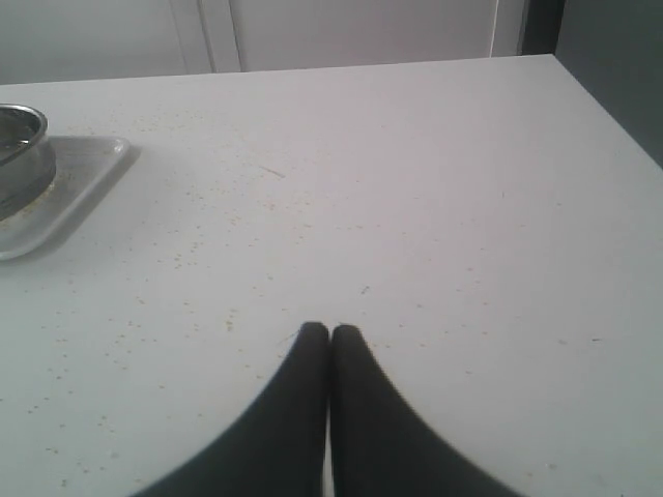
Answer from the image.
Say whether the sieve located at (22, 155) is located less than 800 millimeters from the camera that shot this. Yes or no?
yes
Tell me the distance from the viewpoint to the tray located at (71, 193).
~472 millimeters
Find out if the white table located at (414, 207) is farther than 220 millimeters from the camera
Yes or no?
yes
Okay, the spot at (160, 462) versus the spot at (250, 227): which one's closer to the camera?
the spot at (160, 462)
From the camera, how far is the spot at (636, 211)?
~391 millimeters
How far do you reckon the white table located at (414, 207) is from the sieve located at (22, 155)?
~332 millimeters
